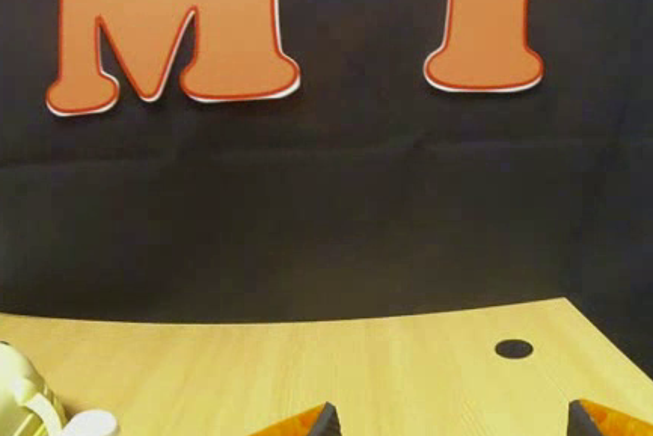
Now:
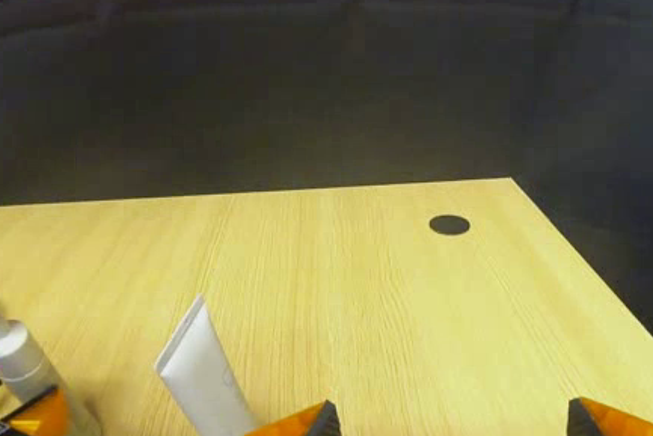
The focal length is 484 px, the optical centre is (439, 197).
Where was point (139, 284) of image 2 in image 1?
[223, 410]
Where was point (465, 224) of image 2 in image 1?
[528, 347]
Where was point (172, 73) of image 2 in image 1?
[243, 209]
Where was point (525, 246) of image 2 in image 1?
[587, 365]
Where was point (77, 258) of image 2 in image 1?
[154, 381]
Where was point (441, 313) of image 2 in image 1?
[518, 434]
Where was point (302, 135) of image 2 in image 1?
[370, 267]
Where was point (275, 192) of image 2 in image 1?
[344, 319]
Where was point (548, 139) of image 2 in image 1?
[600, 261]
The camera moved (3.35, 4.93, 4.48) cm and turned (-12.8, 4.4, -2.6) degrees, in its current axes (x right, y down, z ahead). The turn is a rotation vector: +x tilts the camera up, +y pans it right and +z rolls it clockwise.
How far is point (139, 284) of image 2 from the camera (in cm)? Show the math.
Match in image 1: (223, 410)
Lens distortion: too large to triangulate
Depth by eye: about 44.7 cm
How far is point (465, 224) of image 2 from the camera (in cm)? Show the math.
Match in image 1: (528, 347)
Lens distortion: too large to triangulate
Depth by eye: about 61.4 cm
